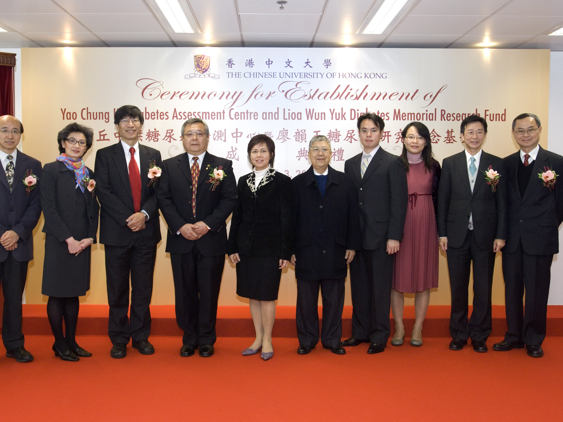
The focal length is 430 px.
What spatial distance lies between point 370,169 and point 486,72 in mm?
2349

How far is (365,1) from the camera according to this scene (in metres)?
3.82

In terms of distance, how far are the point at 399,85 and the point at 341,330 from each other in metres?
2.83

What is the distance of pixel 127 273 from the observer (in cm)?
355

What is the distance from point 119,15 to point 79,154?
1553mm

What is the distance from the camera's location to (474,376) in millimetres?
3241

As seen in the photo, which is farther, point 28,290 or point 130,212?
point 28,290

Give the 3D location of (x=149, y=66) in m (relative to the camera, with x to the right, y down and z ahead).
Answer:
(-1.47, -1.61, 4.78)

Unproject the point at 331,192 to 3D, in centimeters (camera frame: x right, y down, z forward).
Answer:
(40, -15, 352)

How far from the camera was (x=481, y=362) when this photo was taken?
11.5ft

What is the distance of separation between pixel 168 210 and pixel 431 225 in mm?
2213

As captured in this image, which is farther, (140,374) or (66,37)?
(66,37)

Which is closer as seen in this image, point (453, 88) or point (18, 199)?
point (18, 199)

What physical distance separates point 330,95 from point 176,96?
5.66 feet

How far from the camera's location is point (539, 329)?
3.73 metres

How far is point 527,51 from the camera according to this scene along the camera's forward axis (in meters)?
4.94

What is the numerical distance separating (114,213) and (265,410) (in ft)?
6.12

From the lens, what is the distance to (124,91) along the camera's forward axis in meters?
4.78

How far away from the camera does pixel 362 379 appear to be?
3148 millimetres

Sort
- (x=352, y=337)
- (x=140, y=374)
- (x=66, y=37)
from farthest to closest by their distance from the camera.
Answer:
(x=66, y=37) → (x=352, y=337) → (x=140, y=374)

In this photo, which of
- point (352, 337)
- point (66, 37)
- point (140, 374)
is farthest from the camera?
point (66, 37)

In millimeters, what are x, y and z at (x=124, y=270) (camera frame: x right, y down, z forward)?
(-1284, 491, 3518)

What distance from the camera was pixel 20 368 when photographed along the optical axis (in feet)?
10.7
